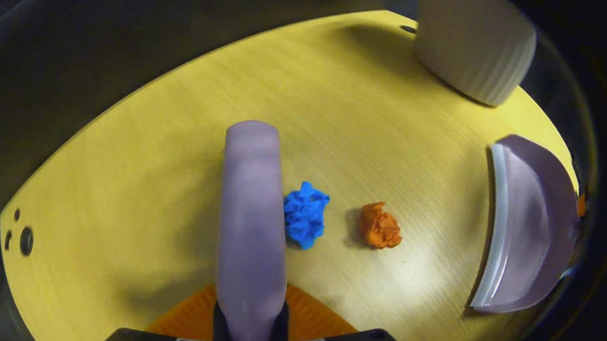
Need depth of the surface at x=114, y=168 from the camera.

about 19.3 centimetres

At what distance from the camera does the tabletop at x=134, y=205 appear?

about 17.2 centimetres

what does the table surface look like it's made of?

wood or wood-look laminate

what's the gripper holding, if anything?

a long, rounded pale purple object

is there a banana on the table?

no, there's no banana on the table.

